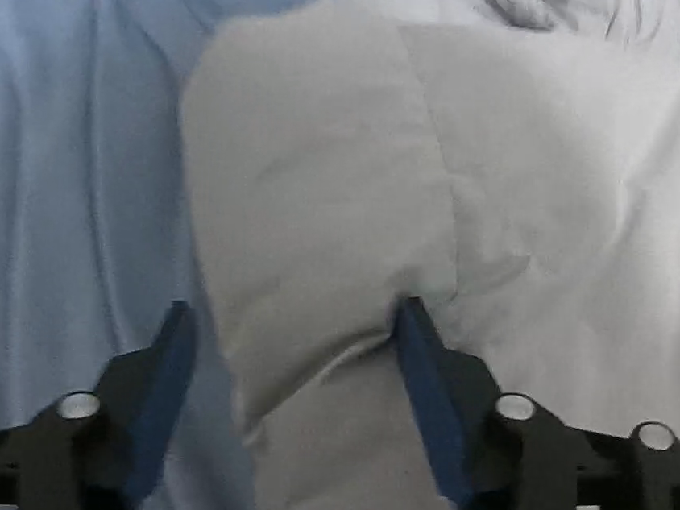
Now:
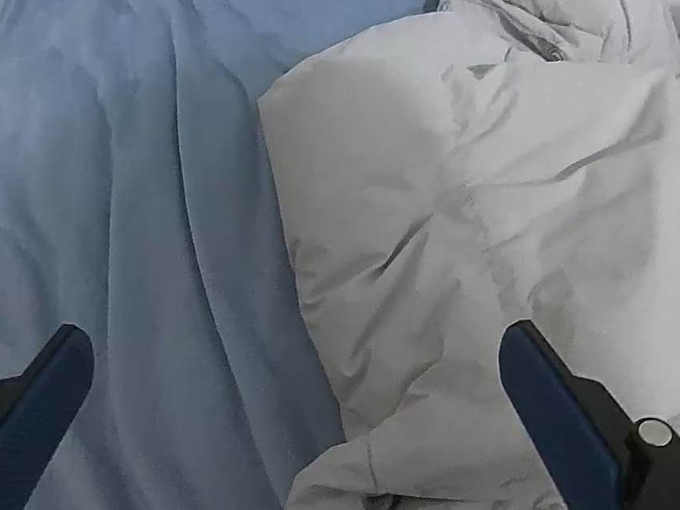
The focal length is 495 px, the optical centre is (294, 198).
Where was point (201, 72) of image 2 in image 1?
[124, 46]
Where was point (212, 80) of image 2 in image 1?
[136, 54]
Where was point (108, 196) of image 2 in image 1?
[14, 193]
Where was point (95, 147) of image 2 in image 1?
[5, 136]
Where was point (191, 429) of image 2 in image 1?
hidden
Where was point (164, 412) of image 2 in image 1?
hidden
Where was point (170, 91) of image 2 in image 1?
[89, 69]
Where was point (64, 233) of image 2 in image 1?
out of view
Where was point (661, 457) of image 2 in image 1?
on the gripper
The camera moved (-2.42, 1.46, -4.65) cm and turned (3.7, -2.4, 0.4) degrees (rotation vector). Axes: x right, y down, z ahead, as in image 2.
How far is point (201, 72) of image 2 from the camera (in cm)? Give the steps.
Match in image 1: (124, 46)
Lens distortion: too large to triangulate
Depth ~ 31.3 cm
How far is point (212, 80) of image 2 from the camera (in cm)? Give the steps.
Match in image 1: (136, 54)
Lens distortion: too large to triangulate
Depth ~ 31.0 cm
